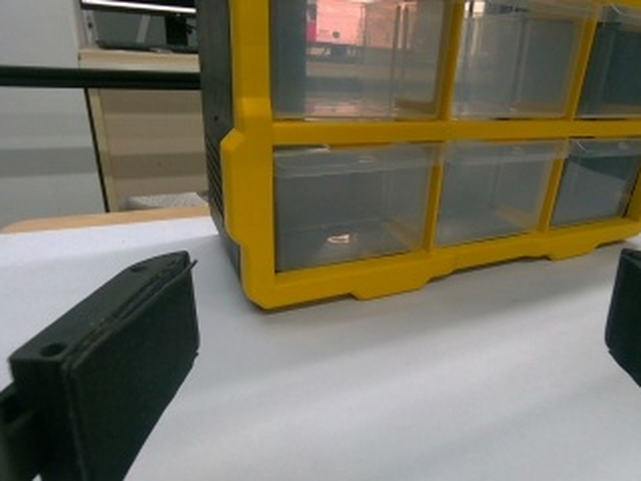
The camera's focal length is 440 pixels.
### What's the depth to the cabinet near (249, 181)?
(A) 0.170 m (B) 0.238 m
(B) 0.238 m

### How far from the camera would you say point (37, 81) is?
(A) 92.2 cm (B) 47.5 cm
(A) 92.2 cm

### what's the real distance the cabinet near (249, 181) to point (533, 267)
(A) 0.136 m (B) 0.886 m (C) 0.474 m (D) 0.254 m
(D) 0.254 m

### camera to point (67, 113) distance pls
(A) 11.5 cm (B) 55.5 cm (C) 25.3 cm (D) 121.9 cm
(D) 121.9 cm

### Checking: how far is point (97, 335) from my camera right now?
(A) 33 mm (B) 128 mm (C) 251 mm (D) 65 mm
(D) 65 mm

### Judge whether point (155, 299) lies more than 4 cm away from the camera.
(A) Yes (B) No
(A) Yes

